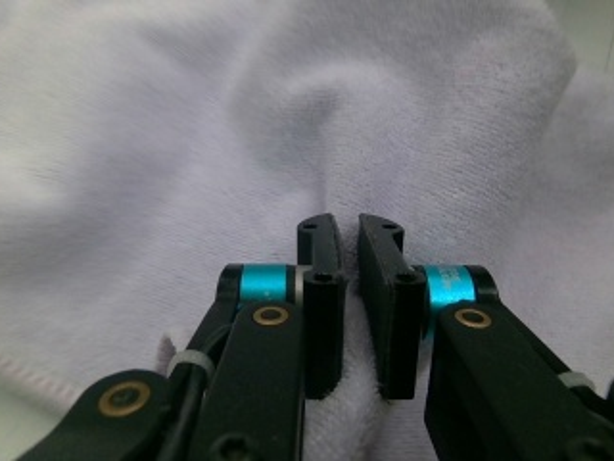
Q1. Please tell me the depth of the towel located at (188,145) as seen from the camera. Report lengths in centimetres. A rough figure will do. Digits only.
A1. 13

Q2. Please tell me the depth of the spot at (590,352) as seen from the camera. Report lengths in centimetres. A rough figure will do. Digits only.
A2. 10

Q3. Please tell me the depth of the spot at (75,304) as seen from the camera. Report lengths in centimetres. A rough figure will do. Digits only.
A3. 10

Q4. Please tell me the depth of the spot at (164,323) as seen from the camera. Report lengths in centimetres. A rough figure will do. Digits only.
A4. 10

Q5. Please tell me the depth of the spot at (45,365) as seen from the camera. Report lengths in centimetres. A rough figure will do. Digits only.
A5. 9

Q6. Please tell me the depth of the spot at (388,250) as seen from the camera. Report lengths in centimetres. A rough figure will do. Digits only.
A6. 9

